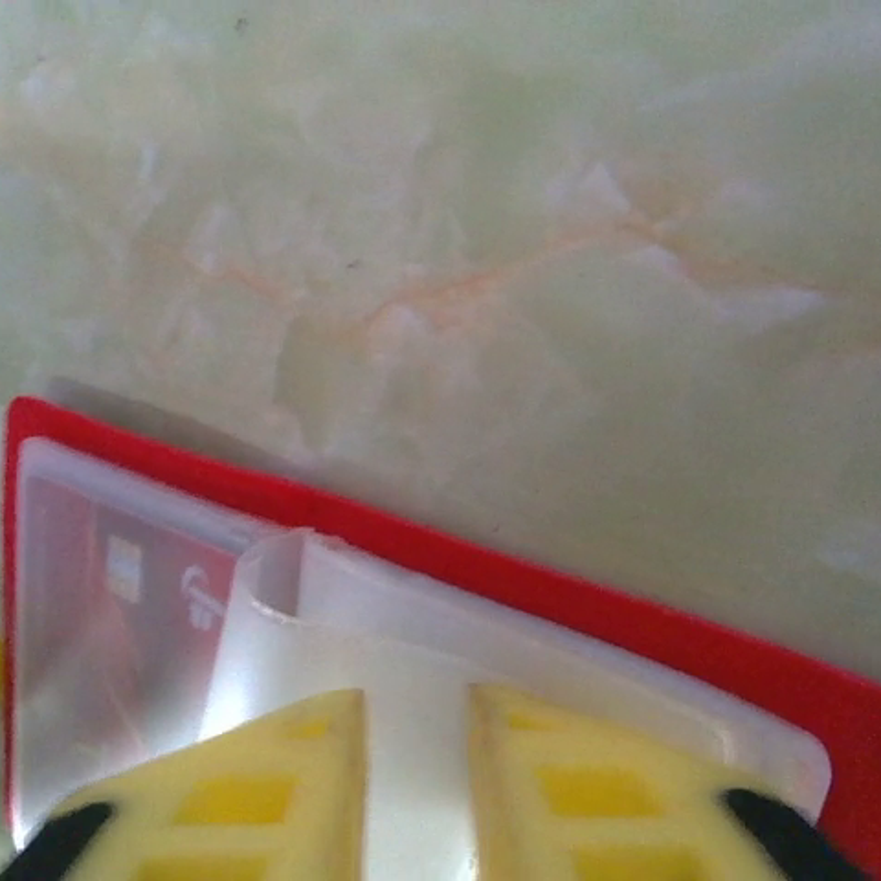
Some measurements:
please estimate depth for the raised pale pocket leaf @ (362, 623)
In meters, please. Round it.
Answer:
Around 0.10 m.
